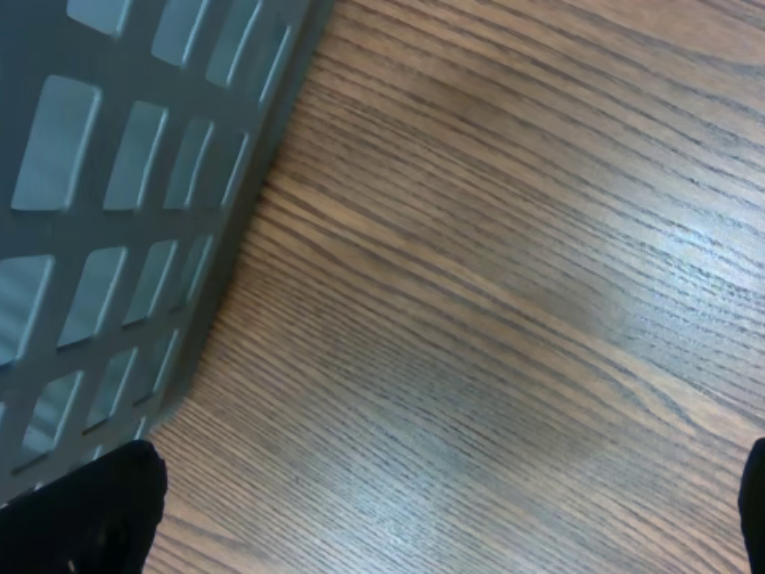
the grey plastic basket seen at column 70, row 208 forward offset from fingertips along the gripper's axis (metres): 0.035
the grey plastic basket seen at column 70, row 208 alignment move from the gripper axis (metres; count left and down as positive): 0.078, -0.040
